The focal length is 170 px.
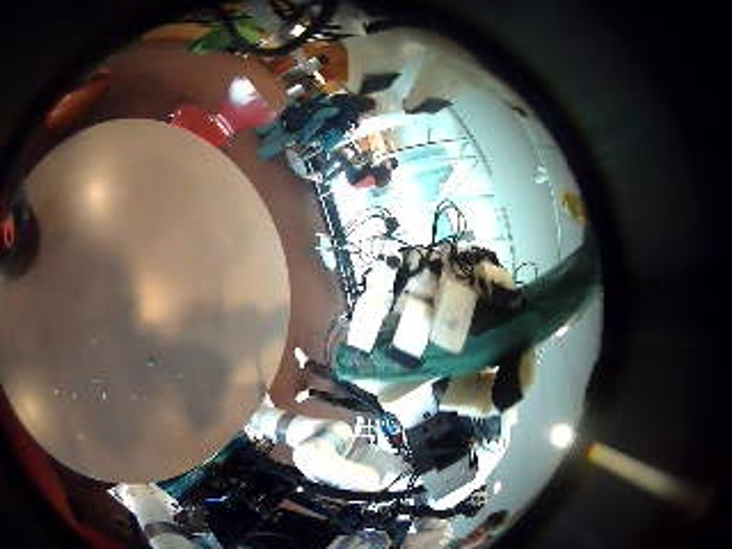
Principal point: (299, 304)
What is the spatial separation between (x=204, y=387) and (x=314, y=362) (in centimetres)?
155.8

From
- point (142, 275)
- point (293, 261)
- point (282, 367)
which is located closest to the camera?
point (142, 275)

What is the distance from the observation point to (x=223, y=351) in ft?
1.25

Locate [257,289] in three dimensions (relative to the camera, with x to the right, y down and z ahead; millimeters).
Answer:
(-117, -45, 493)

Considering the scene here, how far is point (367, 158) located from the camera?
196.9cm

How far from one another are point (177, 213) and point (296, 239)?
191.9cm

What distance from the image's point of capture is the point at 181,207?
0.32m

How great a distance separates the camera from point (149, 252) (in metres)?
0.27

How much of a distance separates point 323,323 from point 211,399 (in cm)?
209.5

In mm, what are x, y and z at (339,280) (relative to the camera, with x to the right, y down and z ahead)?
(775, -448, 3065)

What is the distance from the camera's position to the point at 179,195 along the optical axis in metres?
0.32

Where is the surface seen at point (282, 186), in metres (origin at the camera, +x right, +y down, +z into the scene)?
(-0.199, -1.595, 2.017)

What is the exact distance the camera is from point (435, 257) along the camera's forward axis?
7.7 centimetres

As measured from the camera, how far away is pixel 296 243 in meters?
2.09

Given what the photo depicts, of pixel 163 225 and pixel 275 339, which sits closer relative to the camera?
pixel 163 225

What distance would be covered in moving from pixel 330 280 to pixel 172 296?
2.60 m

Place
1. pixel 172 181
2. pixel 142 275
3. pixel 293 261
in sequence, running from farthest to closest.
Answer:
pixel 293 261, pixel 172 181, pixel 142 275

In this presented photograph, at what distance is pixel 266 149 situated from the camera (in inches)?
63.99

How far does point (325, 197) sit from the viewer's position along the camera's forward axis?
273.3cm

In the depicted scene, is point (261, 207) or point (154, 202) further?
point (261, 207)

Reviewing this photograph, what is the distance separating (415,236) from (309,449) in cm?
317.5

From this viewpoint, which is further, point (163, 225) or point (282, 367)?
point (282, 367)

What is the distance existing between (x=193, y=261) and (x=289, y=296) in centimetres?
33.8
